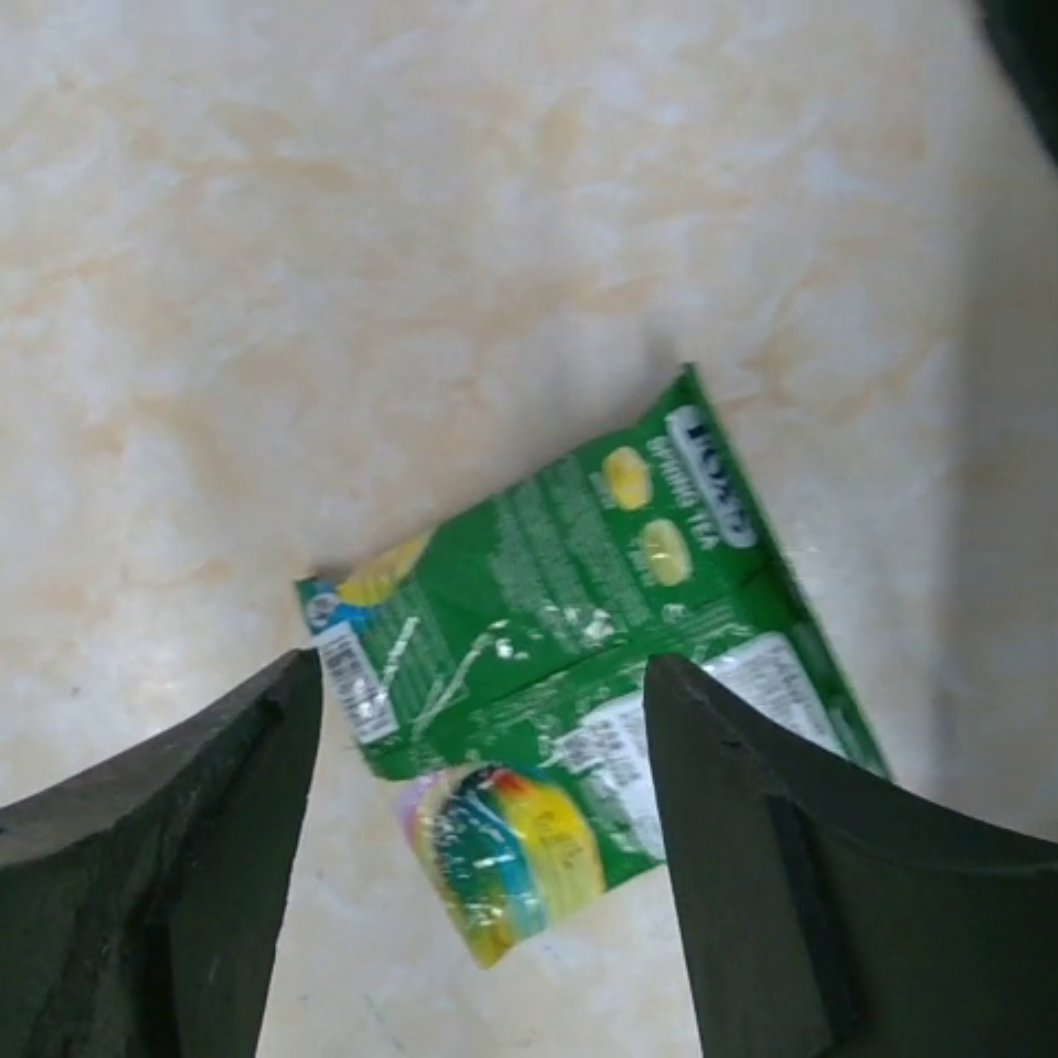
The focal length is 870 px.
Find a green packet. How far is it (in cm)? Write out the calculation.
Pixel: (488, 649)
Opposite edges: (375, 770), (787, 571)
Apparent size = sqrt((787 - 375)**2 + (770 - 571)**2) = 458 px
Physical size ~ 13.6 cm
Depth = focal length * physical size / apparent size = 870 * 13.6 / 458 = 25.8 cm
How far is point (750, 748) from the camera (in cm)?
9.3
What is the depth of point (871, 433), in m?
0.263
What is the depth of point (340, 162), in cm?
27.3
